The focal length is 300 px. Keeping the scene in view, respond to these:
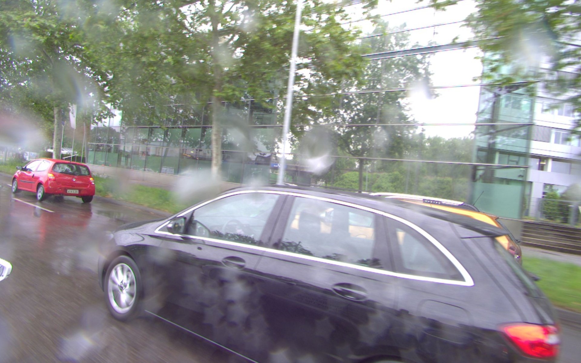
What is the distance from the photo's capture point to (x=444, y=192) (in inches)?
626

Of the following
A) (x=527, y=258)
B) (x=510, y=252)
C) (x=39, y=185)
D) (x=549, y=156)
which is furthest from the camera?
(x=549, y=156)

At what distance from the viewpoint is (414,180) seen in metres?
16.7

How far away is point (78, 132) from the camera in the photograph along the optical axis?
58.8 meters

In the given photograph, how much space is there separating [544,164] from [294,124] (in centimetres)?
4455

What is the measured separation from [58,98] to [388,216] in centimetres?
2089

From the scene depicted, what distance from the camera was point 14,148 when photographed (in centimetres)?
2622

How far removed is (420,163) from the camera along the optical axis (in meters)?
16.6

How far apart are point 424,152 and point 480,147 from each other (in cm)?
266

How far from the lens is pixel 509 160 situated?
1451cm

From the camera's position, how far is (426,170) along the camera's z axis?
54.0ft

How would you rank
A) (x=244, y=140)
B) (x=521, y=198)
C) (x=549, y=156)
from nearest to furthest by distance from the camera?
(x=521, y=198), (x=244, y=140), (x=549, y=156)

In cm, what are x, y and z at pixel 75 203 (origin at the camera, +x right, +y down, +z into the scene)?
(-775, 46, 1068)

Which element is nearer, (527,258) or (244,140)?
(527,258)

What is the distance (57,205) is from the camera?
33.5ft

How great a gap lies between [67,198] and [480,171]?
1804 centimetres

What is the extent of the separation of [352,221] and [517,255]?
988 mm

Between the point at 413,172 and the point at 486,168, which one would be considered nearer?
the point at 486,168

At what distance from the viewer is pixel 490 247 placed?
168cm

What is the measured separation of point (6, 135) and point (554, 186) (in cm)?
5553

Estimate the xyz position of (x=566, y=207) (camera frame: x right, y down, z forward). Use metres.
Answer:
(16.60, 1.00, 18.02)

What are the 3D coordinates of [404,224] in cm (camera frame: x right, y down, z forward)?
(71, 21, 189)
